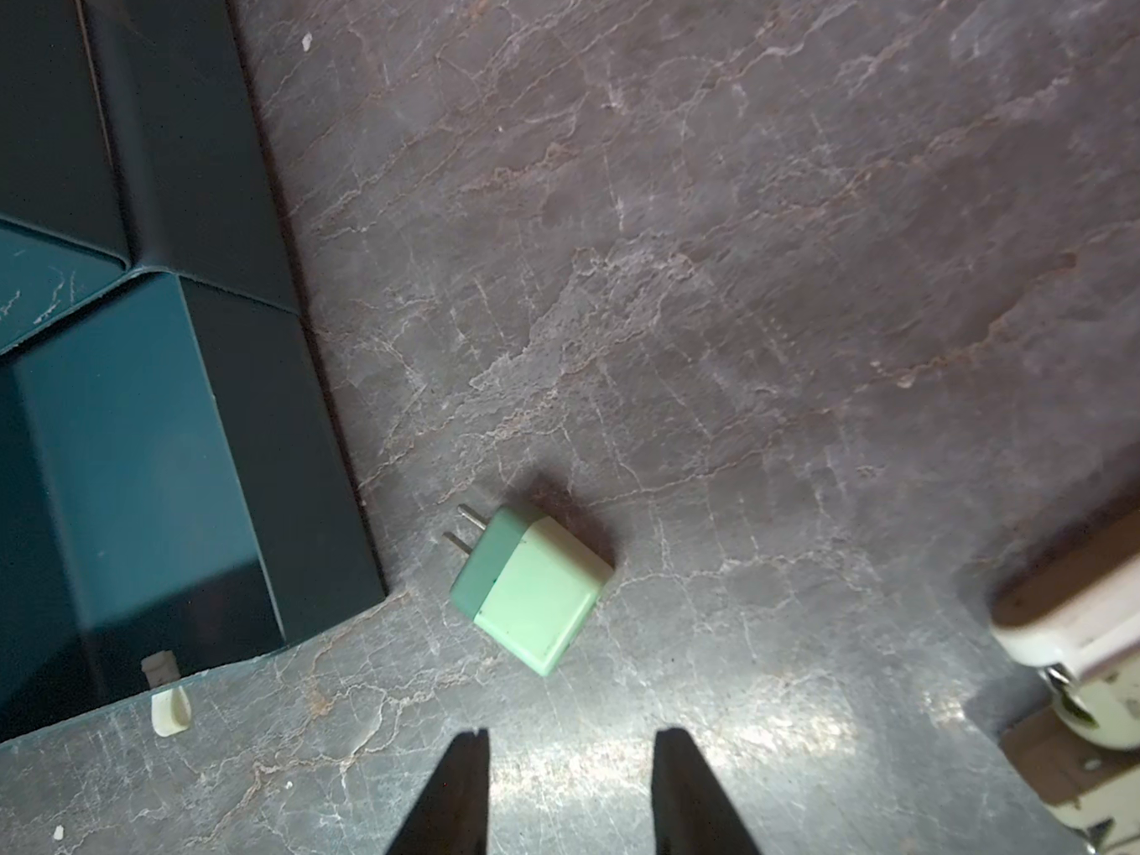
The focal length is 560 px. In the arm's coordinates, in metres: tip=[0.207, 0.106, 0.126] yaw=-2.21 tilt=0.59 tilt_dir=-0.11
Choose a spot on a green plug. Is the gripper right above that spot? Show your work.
Green plug: pixel (528, 599)
Spot straight below the gripper: (669, 607)
Gap right in the image ~ -0.044 m
Gap up in the image ~ 0.004 m
Image right, in the arm's axes = (cos(yaw), sin(yaw)) = (cos(-2.21), sin(-2.21)) = (-0.597, -0.803)
Image up, in the arm's axes = (-sin(yaw), cos(yaw)) = (0.803, -0.597)
Move = gap right * image right + gap up * image up = -0.044 * (-0.597, -0.803) + 0.004 * (0.803, -0.597) = (0.029, 0.033) m
New position = tip + move = (0.207, 0.106) + (0.029, 0.033) = (0.236, 0.139) m
Length of the move = sqrt(0.029**2 + 0.033**2) = 0.044 m
Lined up (within 0.02 m)? 0.044 >= 0.02, so no
